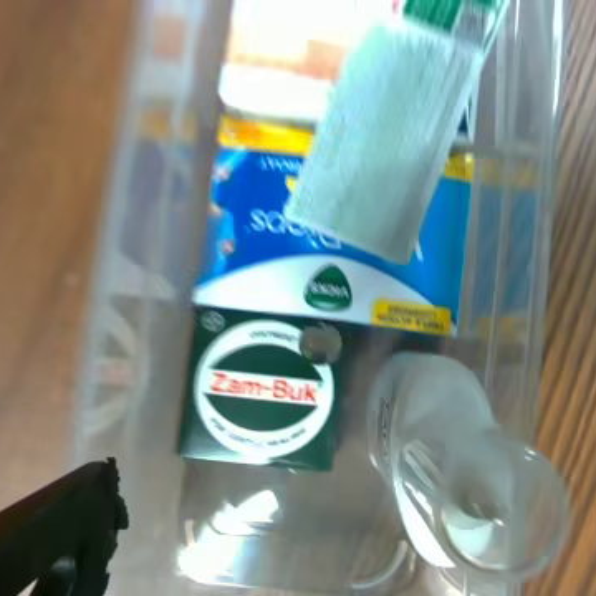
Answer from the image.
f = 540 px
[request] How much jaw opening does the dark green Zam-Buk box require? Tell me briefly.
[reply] I'd say 66 mm.
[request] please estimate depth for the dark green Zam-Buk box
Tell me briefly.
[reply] It's about 233 mm away.
